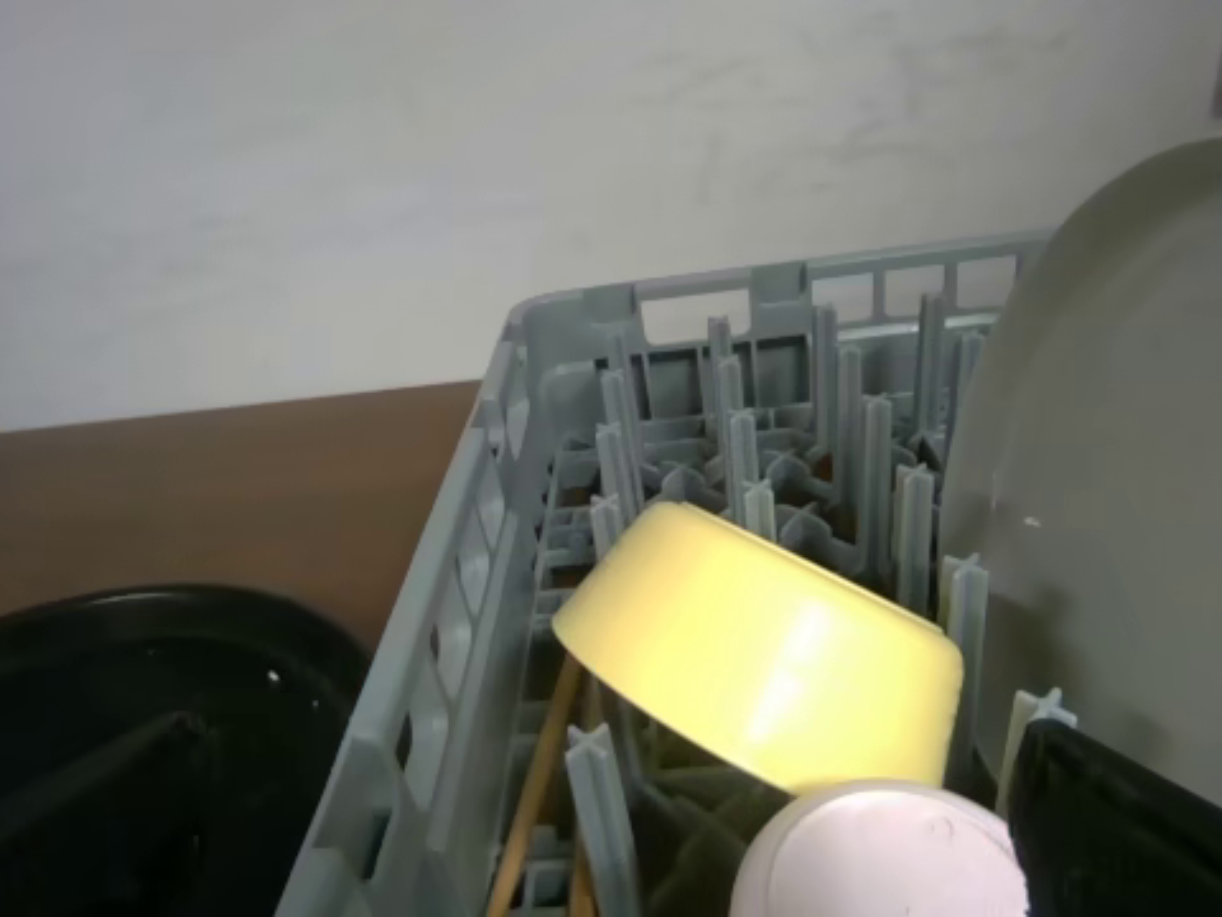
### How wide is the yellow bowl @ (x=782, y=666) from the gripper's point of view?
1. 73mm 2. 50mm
2

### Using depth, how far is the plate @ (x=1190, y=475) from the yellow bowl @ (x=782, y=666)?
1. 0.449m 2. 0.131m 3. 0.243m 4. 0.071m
2

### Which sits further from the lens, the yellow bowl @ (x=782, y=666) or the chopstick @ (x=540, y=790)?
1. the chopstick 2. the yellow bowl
1

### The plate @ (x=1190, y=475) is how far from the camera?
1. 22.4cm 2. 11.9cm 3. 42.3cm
1

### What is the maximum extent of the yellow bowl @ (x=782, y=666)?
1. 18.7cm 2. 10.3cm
2

